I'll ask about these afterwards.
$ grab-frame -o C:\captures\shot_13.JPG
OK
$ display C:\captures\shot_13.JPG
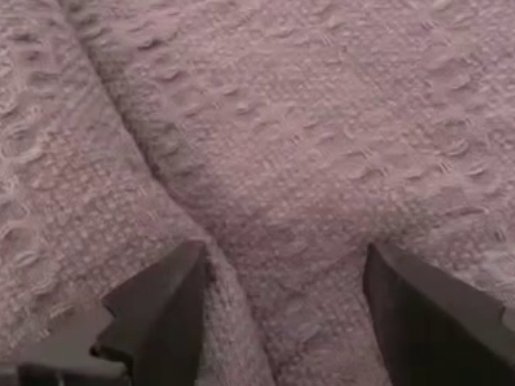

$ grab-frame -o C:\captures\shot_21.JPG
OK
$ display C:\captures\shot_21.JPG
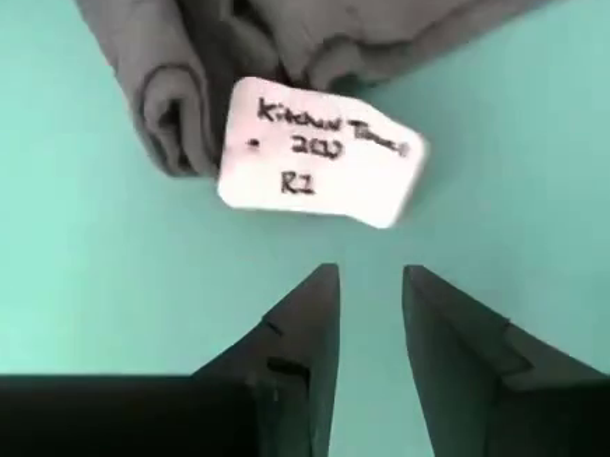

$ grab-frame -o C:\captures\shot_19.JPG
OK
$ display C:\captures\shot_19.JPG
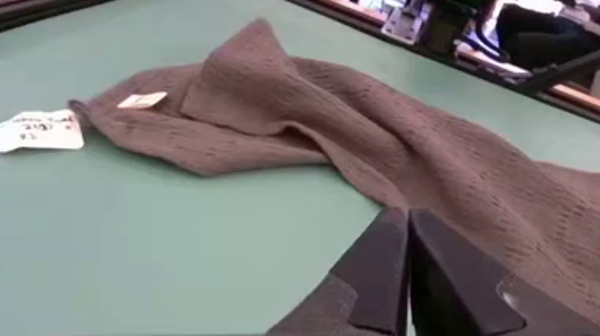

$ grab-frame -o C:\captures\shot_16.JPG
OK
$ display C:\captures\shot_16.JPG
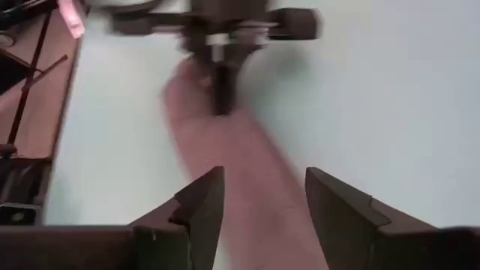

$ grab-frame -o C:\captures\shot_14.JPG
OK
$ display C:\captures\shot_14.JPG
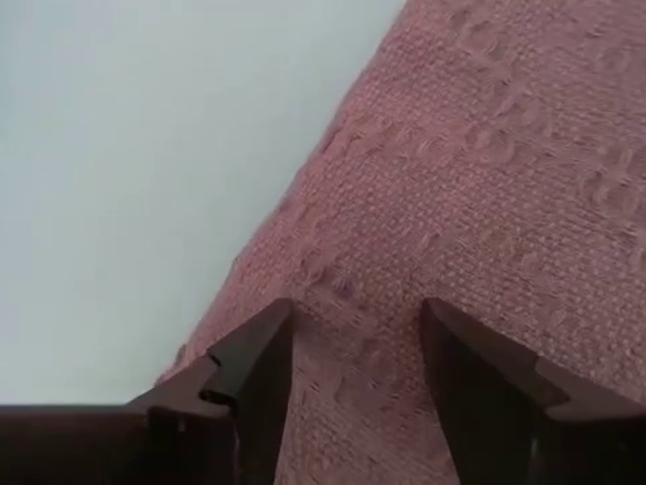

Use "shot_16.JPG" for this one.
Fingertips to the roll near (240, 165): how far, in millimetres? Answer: 131 mm
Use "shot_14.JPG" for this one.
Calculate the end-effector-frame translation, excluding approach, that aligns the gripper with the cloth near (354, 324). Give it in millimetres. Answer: 0 mm to the left / 5 mm down
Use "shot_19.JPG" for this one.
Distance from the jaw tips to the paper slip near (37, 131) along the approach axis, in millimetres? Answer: 231 mm
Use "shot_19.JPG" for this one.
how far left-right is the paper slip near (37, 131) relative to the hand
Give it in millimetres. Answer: 230 mm to the left
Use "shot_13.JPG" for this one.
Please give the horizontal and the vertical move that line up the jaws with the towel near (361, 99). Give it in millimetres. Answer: 21 mm to the right / 29 mm up
